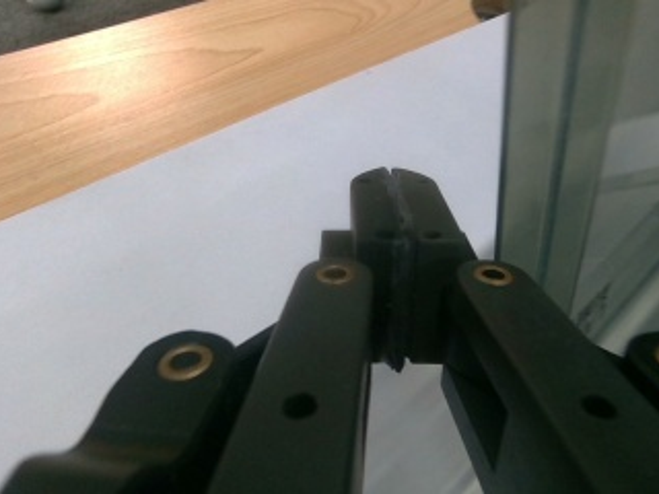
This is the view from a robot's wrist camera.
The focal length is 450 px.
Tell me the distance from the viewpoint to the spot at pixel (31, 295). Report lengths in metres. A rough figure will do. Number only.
0.15

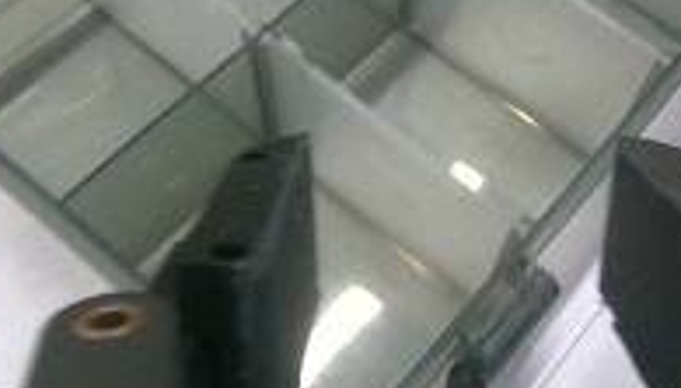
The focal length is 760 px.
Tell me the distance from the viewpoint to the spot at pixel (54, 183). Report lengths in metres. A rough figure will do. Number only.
0.18

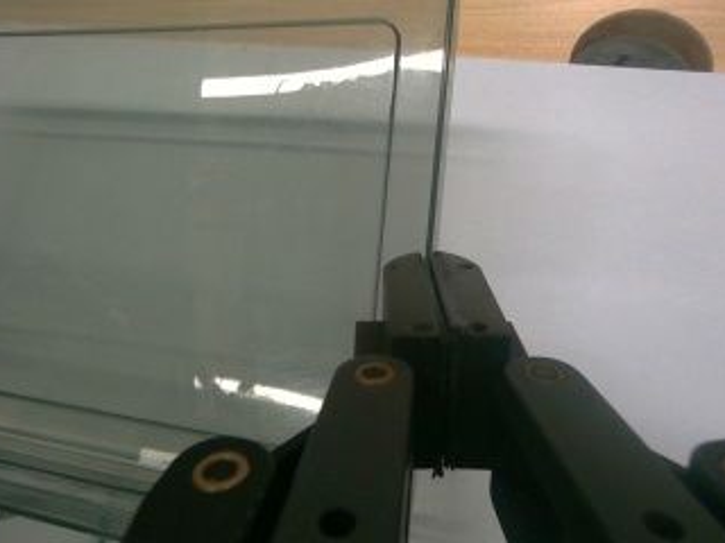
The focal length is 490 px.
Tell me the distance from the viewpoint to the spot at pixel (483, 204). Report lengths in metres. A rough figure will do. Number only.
0.16

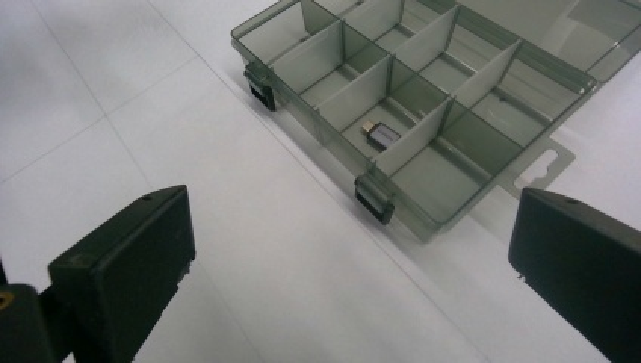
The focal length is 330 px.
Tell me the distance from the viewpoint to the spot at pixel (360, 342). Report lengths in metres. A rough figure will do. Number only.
0.18

